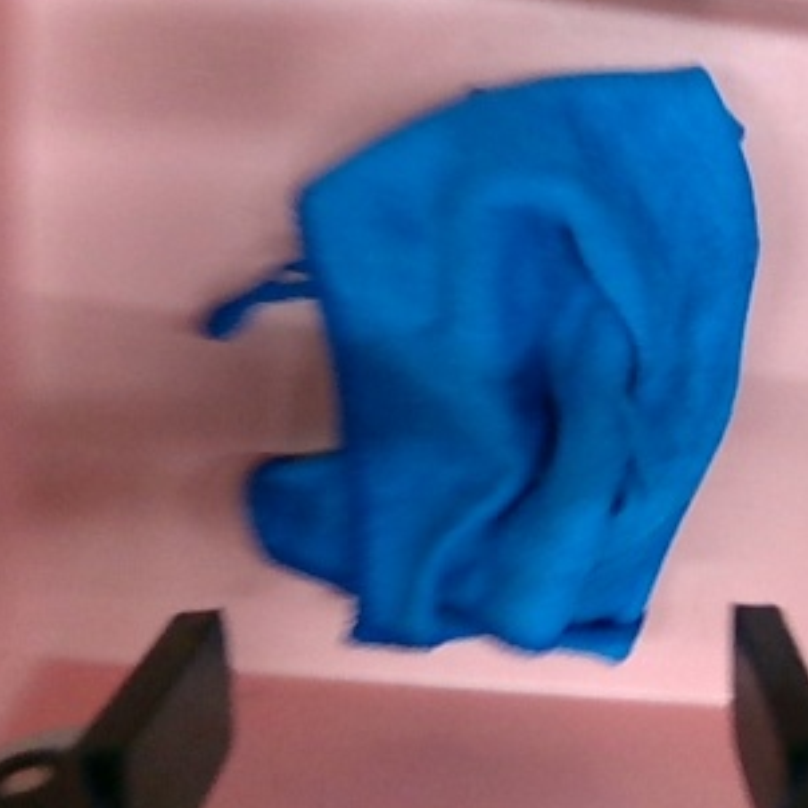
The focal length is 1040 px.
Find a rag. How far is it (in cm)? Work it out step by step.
Position in the image: (525, 357)
Opposite edges: (463, 638), (493, 90)
Apparent size = sqrt((493 - 463)**2 + (638 - 90)**2) = 549 px
Real size ~ 14.7 cm
Distance from the camera = focal length * real size / apparent size = 1040 * 14.7 / 549 = 27.8 cm
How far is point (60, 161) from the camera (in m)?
0.268
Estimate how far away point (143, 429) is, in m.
0.291
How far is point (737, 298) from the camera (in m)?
0.273
